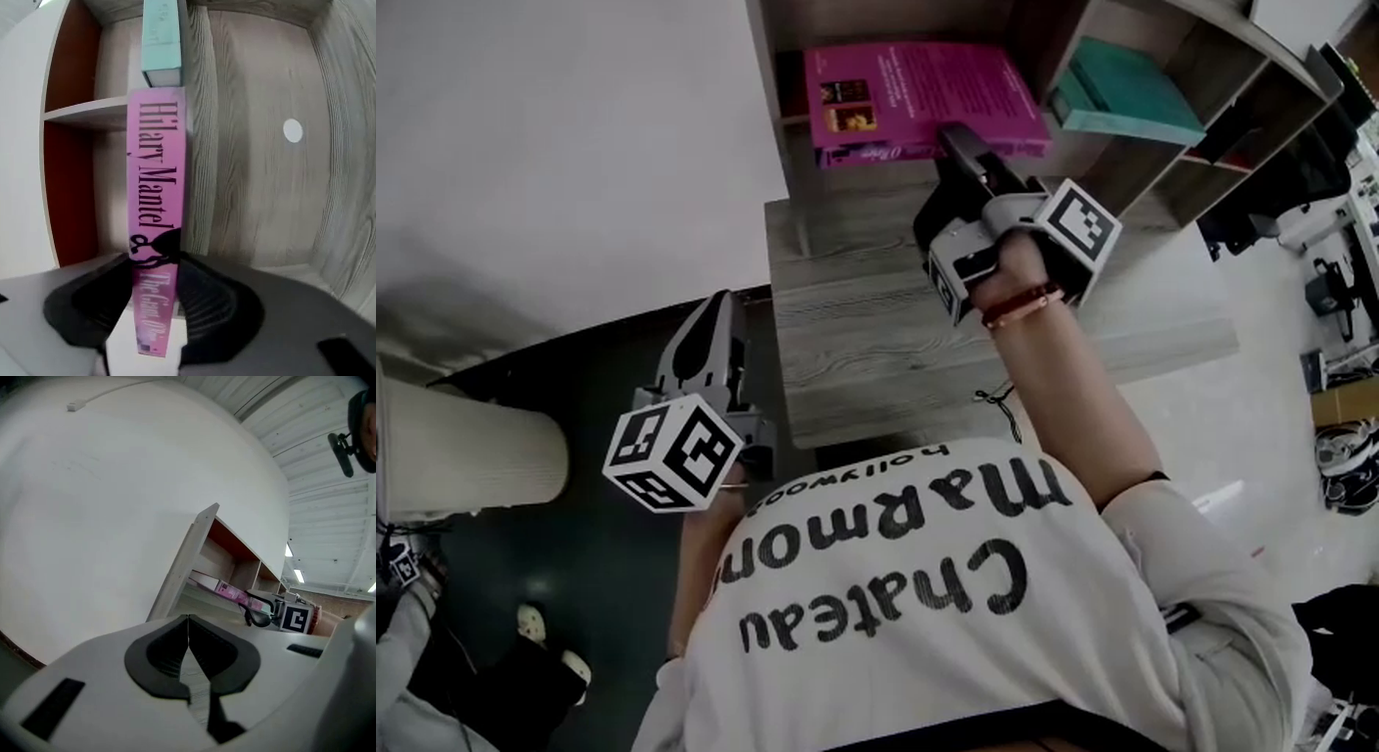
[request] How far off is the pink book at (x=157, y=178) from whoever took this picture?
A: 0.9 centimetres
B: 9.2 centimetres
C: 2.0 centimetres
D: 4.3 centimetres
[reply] B
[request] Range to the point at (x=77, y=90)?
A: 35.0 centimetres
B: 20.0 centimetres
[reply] B
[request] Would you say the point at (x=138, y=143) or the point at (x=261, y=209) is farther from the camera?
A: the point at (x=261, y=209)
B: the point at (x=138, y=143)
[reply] A
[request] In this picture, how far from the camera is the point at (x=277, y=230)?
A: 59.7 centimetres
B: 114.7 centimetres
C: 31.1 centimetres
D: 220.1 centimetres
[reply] C
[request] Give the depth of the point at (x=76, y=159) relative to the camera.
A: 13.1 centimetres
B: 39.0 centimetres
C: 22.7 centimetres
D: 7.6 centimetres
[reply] C
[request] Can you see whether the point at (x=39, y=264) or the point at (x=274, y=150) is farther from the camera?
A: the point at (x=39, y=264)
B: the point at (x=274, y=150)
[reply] A
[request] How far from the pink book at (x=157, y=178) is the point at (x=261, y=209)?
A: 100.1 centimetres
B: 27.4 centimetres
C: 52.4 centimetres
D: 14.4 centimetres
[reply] B
